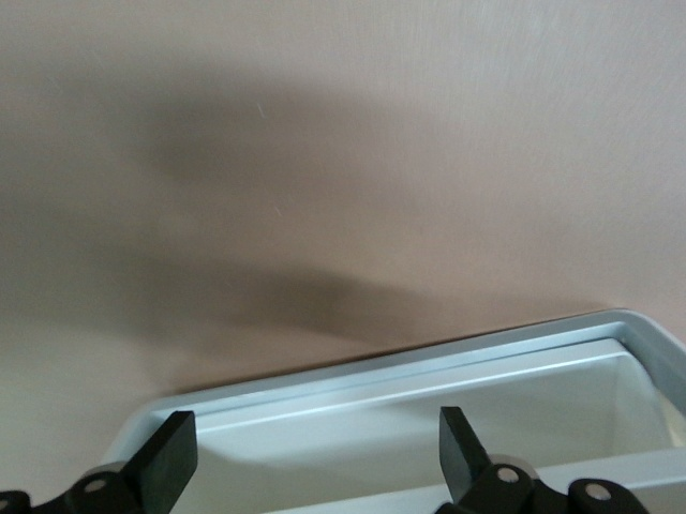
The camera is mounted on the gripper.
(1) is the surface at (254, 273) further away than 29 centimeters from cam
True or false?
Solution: False.
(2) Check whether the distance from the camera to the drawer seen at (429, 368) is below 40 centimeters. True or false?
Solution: True.
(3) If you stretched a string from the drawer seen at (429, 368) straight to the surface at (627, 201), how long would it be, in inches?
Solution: 4.8 inches.
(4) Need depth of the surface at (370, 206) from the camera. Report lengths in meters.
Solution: 0.193 meters.
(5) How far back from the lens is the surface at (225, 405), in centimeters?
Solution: 22.9 centimeters.
